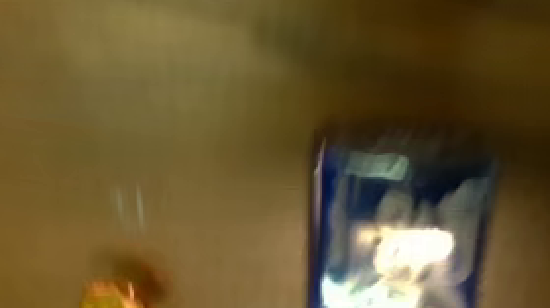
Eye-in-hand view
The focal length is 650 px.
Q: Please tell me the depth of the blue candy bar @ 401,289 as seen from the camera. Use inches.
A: 5.3 in
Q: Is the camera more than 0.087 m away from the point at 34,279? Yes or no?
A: yes
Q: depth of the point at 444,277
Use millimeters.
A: 131 mm
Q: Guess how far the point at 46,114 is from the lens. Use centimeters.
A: 16.3 cm
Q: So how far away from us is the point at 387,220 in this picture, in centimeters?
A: 13.0 cm
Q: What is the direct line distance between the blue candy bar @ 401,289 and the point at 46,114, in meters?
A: 0.094 m
